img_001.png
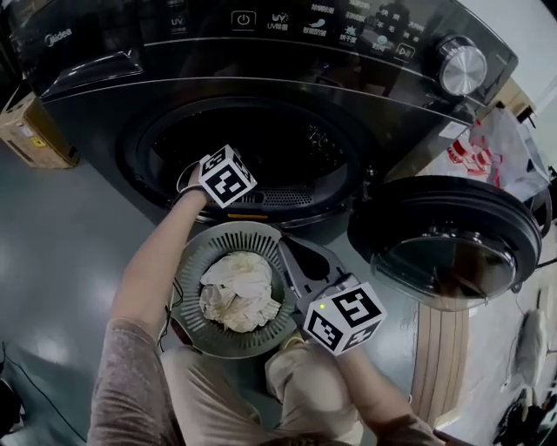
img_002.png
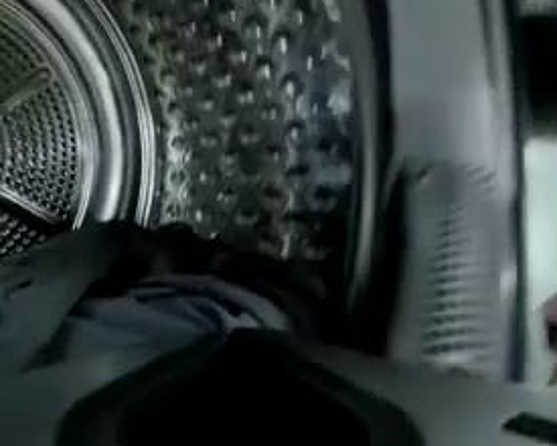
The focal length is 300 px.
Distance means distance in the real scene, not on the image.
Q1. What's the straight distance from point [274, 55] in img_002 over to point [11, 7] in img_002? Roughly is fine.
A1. about 337 mm

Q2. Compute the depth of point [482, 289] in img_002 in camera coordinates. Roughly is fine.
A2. about 143 mm

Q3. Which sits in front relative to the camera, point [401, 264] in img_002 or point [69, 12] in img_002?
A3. point [401, 264] in img_002

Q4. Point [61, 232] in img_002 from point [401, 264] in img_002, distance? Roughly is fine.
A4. about 398 mm

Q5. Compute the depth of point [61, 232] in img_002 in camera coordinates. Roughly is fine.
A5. about 347 mm

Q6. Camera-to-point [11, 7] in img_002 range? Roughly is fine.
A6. about 227 mm

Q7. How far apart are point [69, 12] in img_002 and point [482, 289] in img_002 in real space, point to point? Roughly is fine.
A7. about 492 mm

